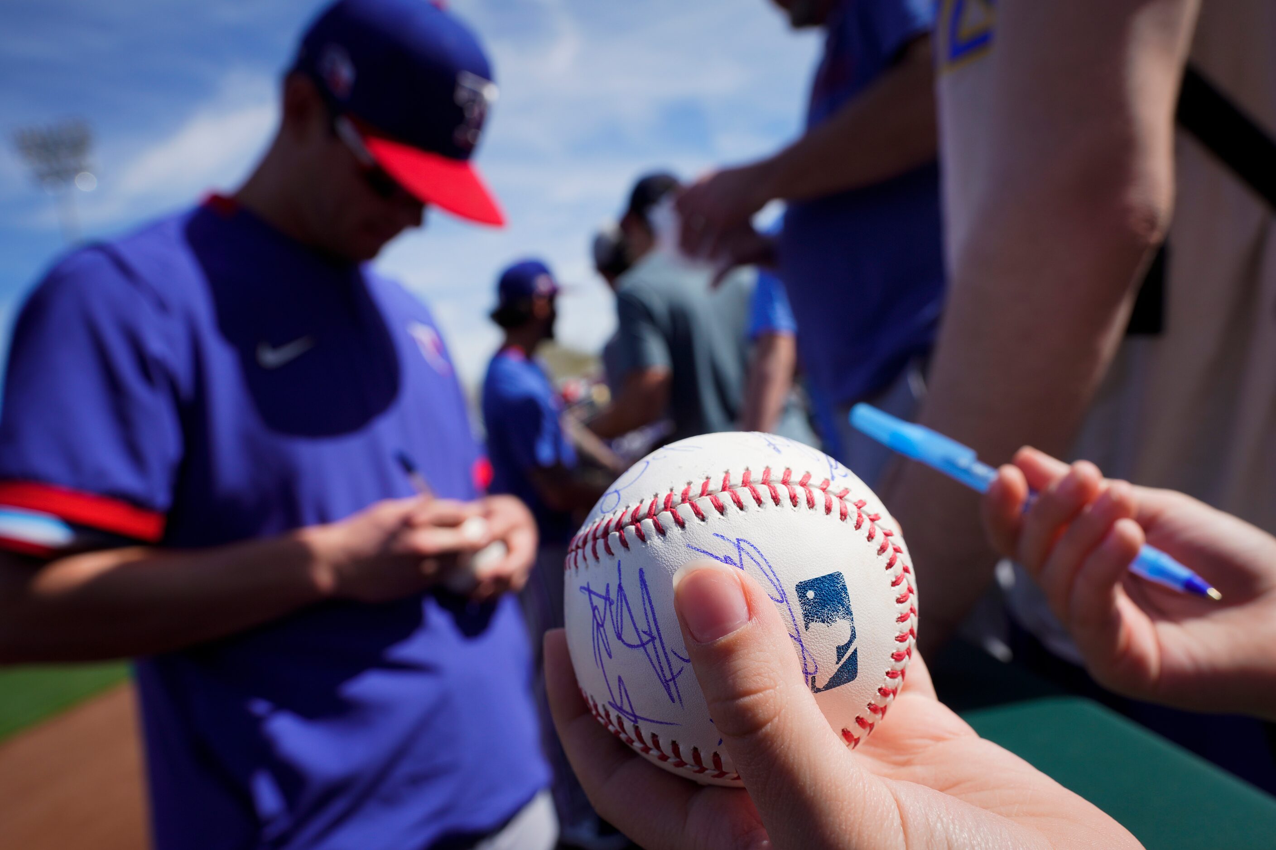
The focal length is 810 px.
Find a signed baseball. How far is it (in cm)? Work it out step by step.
Pixel: (763, 541)
Endpoints: (567, 630), (906, 548)
Apparent span = √((906 − 567)² + (630 − 548)²) = 349 px
Actual span ≈ 7.8 cm
Depth = focal length × actual span / apparent span = 810 × 7.8 / 349 = 18.1 cm
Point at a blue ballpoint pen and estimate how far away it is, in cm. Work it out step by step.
Pixel: (984, 478)
Endpoints: (851, 409), (1221, 598)
Apparent span = √((1221 − 851)² + (598 − 409)²) = 415 px
Actual span ≈ 11.4 cm
Depth = focal length × actual span / apparent span = 810 × 11.4 / 415 = 22.3 cm
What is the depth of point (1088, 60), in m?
0.204
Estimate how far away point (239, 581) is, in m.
0.241
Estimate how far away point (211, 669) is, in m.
0.249
